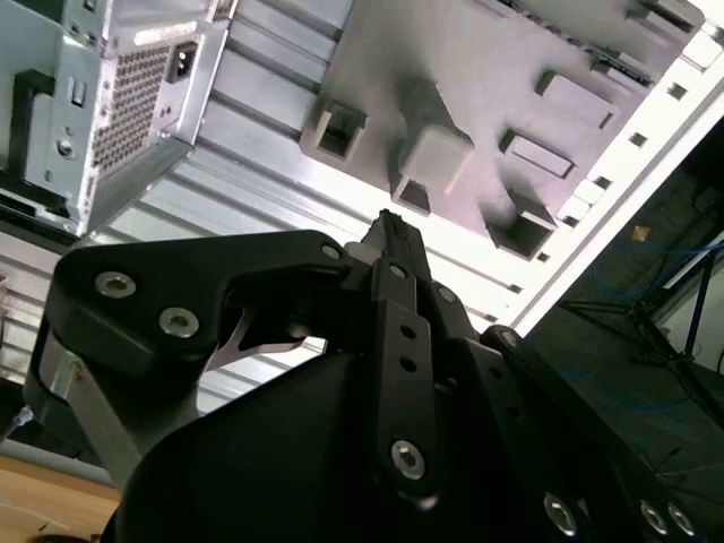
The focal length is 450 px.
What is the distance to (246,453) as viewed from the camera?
6.3 cm

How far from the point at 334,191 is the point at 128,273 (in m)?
0.305

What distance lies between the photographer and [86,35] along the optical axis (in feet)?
0.549

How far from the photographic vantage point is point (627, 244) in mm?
1283

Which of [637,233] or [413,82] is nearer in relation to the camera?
[413,82]

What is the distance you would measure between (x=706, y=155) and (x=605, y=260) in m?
0.360

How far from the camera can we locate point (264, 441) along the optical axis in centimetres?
6.6

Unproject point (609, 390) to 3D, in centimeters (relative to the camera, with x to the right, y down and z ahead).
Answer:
(88.3, 43.7, 157.8)

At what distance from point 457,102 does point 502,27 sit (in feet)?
0.183

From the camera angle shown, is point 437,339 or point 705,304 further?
point 705,304

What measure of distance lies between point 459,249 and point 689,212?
1.159 meters

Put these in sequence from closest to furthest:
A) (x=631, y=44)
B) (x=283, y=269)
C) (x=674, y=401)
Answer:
(x=283, y=269)
(x=631, y=44)
(x=674, y=401)

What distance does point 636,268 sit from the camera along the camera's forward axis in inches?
51.95

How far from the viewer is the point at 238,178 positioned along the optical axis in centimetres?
37.6

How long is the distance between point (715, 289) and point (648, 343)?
0.793 ft

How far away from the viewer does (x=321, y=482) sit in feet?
0.211

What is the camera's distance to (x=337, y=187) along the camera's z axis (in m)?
0.375

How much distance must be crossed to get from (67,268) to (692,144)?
0.421 meters

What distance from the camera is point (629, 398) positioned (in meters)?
1.598

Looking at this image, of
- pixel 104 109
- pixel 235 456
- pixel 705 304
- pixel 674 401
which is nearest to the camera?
pixel 235 456

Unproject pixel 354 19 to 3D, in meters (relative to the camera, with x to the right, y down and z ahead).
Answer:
(-0.004, -0.170, 0.305)

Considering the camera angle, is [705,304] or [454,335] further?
[705,304]

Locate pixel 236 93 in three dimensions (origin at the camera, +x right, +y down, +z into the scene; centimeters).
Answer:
(-9.4, -13.3, 34.0)
